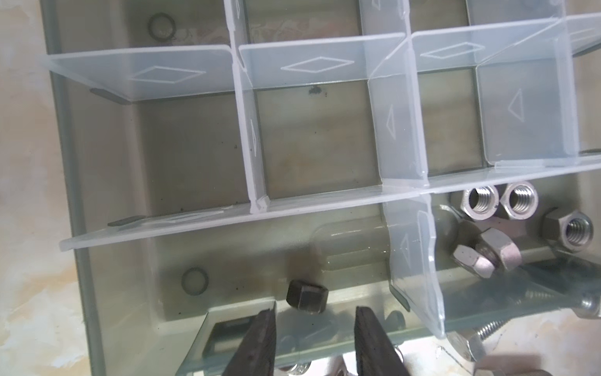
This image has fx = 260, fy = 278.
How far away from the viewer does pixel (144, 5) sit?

14.8 cm

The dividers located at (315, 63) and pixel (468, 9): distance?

11.5 cm

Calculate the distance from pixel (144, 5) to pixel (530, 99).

21.7 cm

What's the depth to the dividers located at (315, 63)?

12.8 cm

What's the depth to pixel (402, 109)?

12.0 cm

